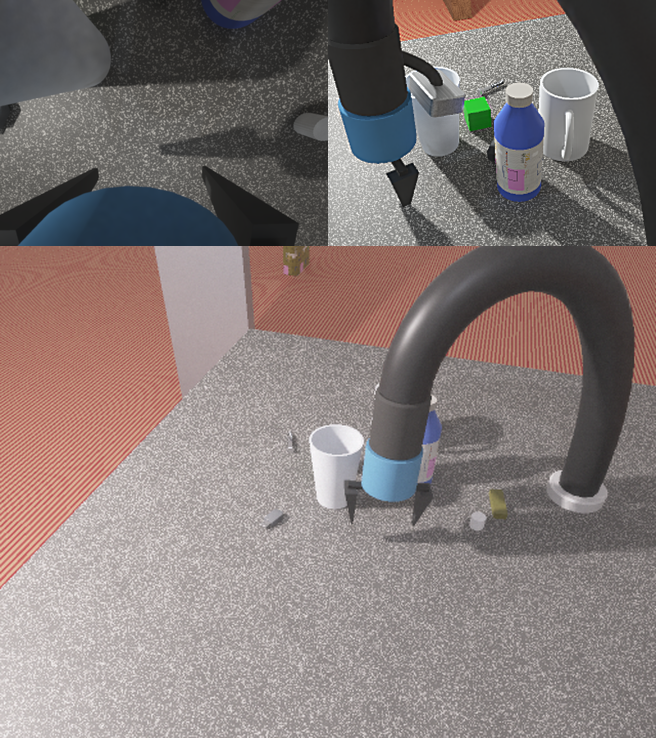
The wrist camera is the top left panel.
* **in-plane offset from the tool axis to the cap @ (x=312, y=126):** right 14.1 cm; up 3.6 cm
